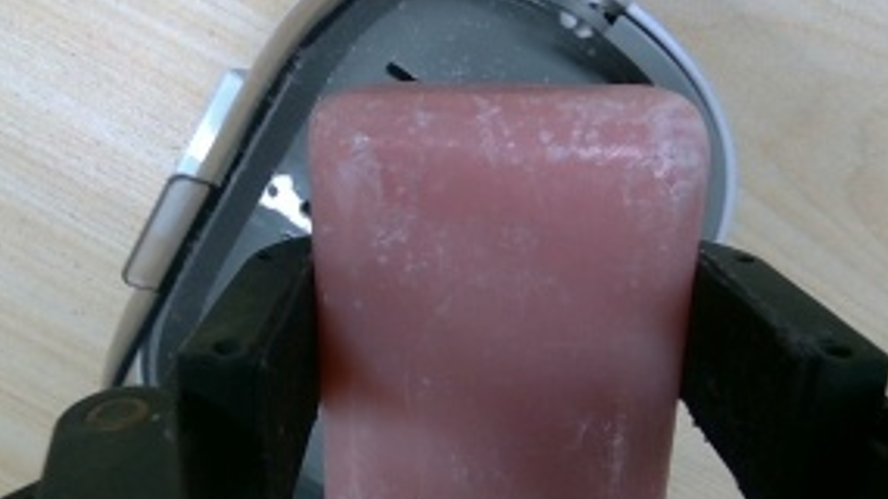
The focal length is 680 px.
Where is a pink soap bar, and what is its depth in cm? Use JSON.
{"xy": [496, 341], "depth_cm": 8.3}
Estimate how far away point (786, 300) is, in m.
0.079
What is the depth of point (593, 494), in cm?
8.7
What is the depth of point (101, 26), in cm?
16.1
